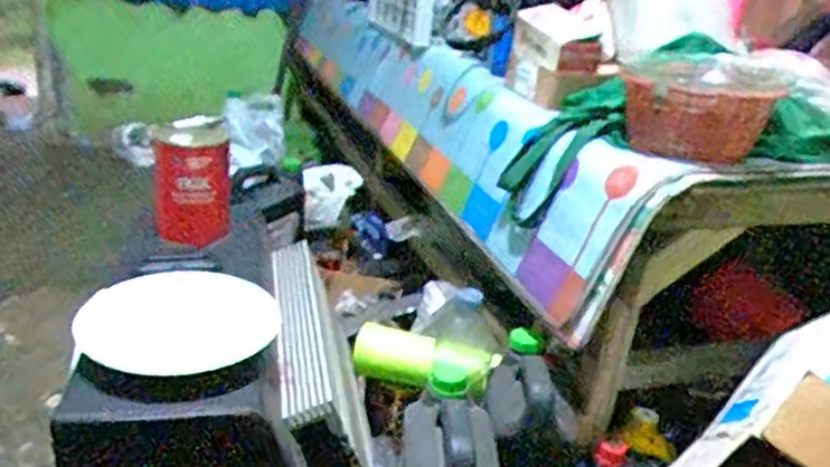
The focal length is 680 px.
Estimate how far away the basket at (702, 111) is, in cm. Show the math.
Edges: (619, 73), (784, 94)
Actual size ≈ 20.8 cm
Size in the image = sqrt((784 - 619)^2 + (94 - 73)^2) = 166 px
Depth = focal length * actual size / size in the image = 680 * 20.8 / 166 = 85.2 cm
